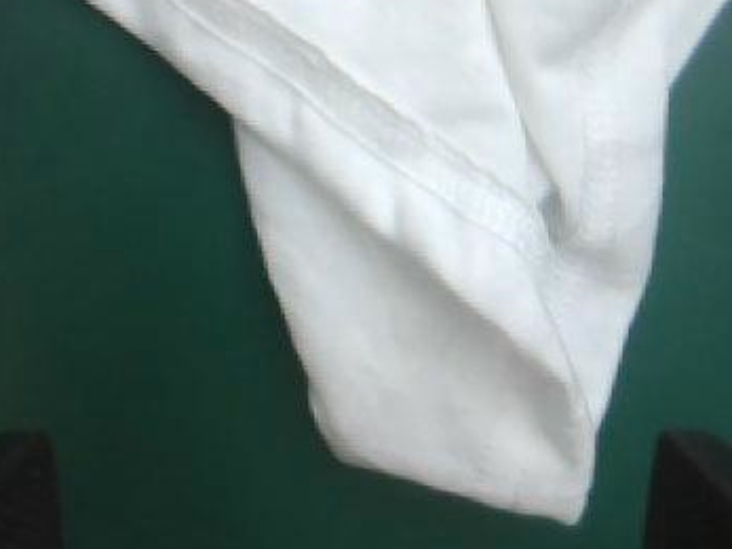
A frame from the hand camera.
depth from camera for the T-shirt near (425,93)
roughly 18.3 centimetres

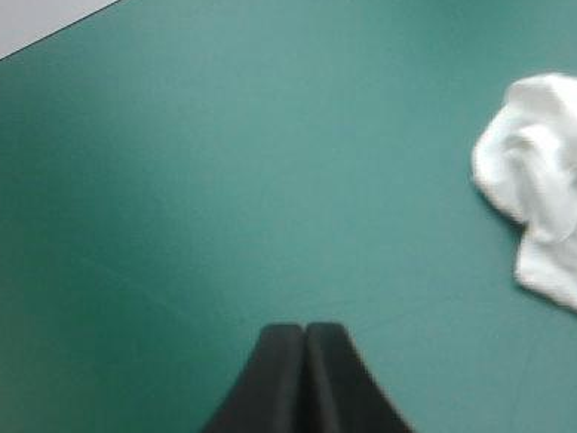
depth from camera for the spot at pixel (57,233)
roughly 54.7 centimetres

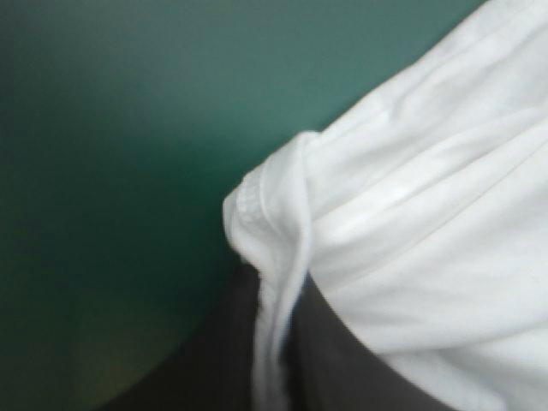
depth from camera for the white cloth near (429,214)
roughly 12.0 centimetres

